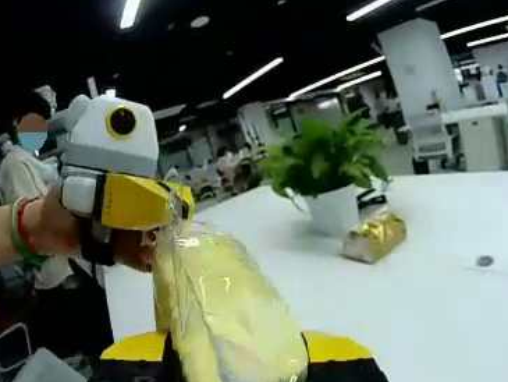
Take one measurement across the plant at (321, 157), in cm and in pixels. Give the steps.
Actual size ~ 18.4 cm
Edge pixels: (317, 120), (326, 191)
Size in the image = sqrt((326 - 317)**2 + (191 - 120)**2) = 72 px
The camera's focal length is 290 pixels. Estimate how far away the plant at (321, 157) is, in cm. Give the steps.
Depth = focal length * actual size / size in the image = 290 * 18.4 / 72 = 74.1 cm
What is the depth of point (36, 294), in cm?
101.8
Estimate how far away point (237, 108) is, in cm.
528.3
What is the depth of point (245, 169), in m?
5.35
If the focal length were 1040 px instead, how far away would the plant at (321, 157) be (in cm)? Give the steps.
Depth = focal length * actual size / size in the image = 1040 * 18.4 / 72 = 265.8 cm
